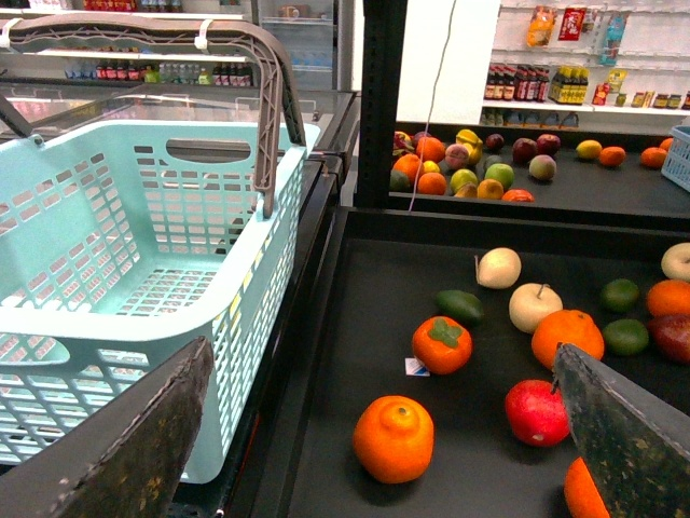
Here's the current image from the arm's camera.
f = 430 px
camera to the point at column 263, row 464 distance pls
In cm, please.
About 38.0 cm.

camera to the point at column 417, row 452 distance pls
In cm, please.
About 45.6 cm.

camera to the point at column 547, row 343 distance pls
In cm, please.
About 62.3 cm.

